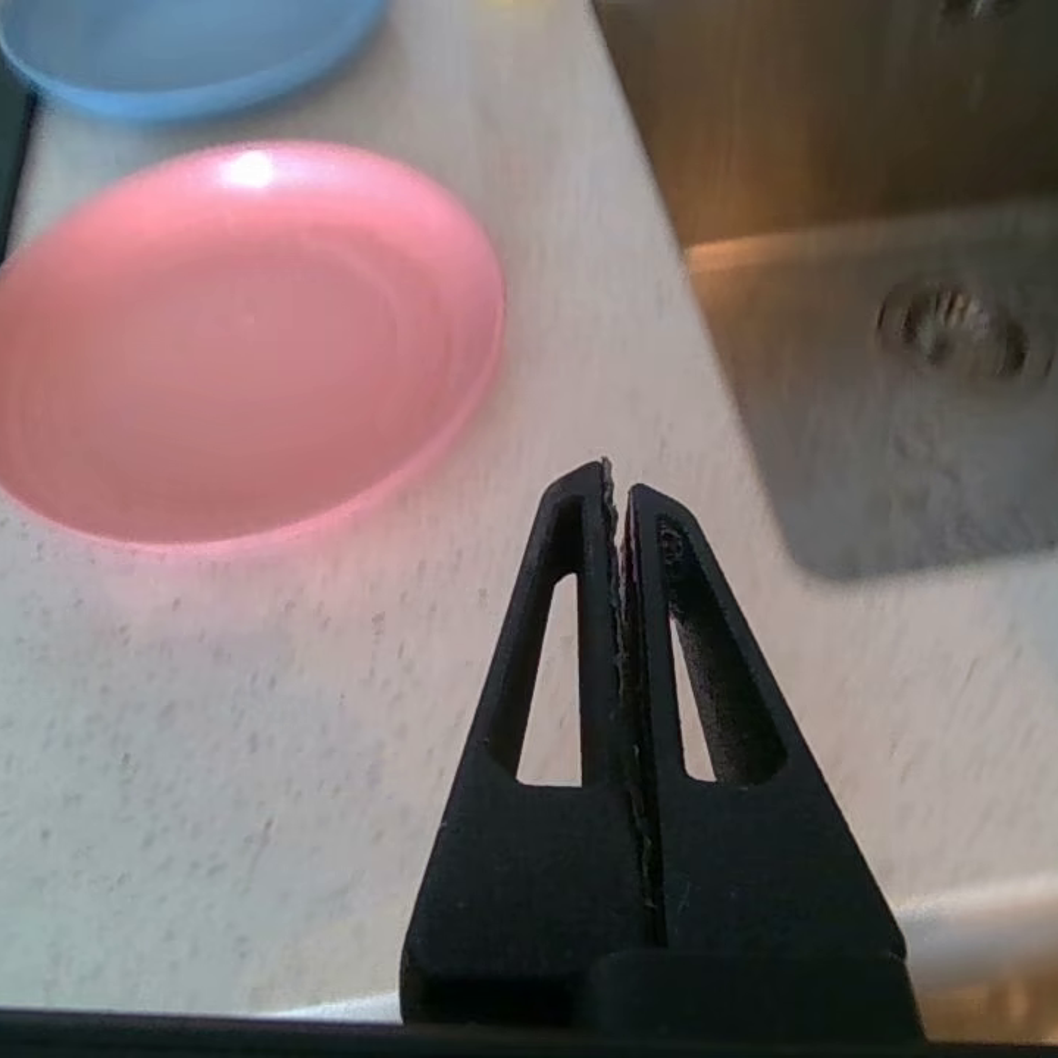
Is the pink plate at pixel 228,354 or the drain strainer at pixel 947,325 the larger object in real life? Format: JSON
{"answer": "pink plate"}
To get the pink plate at pixel 228,354 over to the drain strainer at pixel 947,325, would it have to move closer to the camera or farther from the camera? Format: JSON
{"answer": "farther"}
In terms of the image's left and right, which way does the drain strainer at pixel 947,325 go to reach the pink plate at pixel 228,354? Format: JSON
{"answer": "left"}
